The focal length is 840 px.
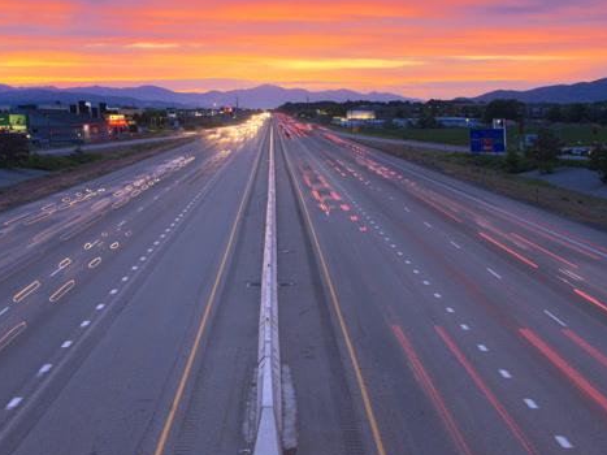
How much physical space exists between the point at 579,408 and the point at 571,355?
380 centimetres

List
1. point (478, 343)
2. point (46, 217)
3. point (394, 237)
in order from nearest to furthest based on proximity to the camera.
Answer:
point (478, 343)
point (394, 237)
point (46, 217)

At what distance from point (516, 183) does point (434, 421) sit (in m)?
59.6

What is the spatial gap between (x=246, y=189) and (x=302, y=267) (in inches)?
1225

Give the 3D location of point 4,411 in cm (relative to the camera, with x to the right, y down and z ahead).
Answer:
(-568, 349, 1598)

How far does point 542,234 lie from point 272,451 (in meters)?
30.2

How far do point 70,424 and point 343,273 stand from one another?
1587 centimetres

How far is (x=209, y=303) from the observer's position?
25258 mm

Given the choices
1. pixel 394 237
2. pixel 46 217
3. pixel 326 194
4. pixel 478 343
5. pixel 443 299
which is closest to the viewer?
pixel 478 343

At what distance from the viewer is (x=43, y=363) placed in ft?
62.7

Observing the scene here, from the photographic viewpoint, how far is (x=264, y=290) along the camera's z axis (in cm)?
2496

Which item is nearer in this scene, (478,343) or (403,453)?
(403,453)

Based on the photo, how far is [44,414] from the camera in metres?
15.8

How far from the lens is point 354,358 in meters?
19.5

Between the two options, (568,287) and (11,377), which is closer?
(11,377)

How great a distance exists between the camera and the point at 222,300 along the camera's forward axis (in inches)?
1010

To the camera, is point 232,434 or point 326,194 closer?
point 232,434

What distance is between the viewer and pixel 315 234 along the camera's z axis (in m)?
39.7

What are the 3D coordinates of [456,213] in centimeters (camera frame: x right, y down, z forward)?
(876, -80, 4875)

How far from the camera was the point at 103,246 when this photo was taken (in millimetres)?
36663

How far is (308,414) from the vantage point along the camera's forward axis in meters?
15.9

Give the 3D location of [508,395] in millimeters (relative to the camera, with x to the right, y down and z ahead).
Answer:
(4043, 3313, 16985)

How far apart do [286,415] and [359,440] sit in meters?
1.79
